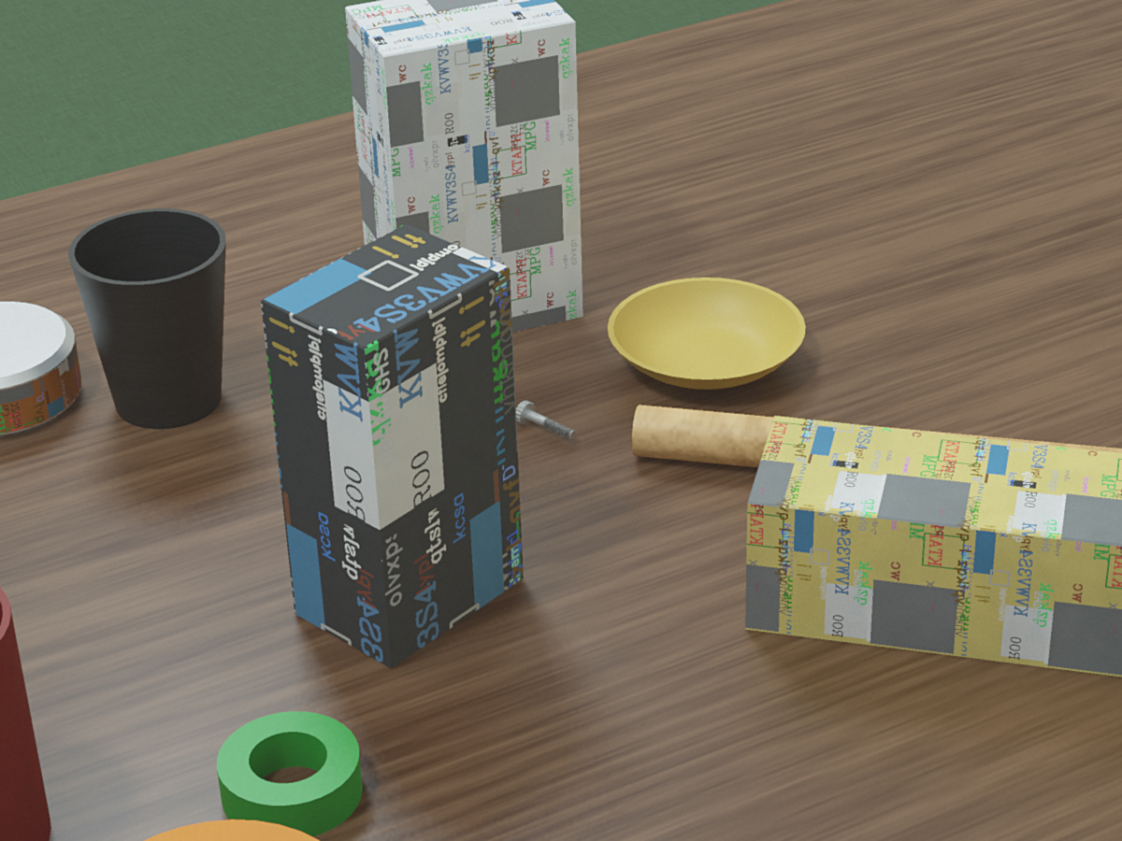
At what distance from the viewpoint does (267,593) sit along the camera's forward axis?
1123 millimetres

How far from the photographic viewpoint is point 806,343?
1293 millimetres

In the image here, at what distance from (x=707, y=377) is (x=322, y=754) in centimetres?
31.9

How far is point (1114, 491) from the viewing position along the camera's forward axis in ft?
3.45

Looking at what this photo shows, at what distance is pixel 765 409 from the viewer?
4.071 ft

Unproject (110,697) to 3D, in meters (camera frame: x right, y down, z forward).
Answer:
(-0.195, 0.120, 1.064)

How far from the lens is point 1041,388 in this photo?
1251mm

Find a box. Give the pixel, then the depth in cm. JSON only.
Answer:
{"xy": [474, 136], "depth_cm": 124.0}

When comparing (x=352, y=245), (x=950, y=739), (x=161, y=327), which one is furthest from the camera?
(x=352, y=245)

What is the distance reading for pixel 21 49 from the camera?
3.81 metres

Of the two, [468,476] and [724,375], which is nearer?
[468,476]

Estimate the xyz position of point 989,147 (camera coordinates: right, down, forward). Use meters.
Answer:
(0.258, -0.164, 1.477)

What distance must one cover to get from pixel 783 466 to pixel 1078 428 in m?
0.22

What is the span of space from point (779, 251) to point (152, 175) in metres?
0.38

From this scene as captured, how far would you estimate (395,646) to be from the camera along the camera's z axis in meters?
1.07

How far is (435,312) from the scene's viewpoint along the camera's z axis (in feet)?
3.31

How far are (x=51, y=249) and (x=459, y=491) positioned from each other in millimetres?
437

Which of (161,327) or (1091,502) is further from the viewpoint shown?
(161,327)
